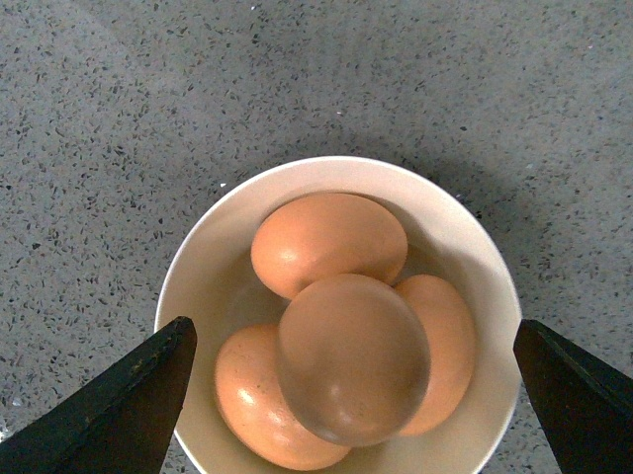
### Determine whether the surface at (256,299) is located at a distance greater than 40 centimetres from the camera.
no

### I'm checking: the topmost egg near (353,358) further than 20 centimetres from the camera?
no

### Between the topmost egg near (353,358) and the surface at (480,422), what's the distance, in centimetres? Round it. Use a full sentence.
distance from the topmost egg near (353,358) to the surface at (480,422) is roughly 6 centimetres

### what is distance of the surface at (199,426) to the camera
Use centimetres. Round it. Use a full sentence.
Along the camera's viewing axis, the surface at (199,426) is 13 centimetres out.

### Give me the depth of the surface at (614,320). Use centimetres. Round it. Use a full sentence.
Along the camera's viewing axis, the surface at (614,320) is 17 centimetres out.

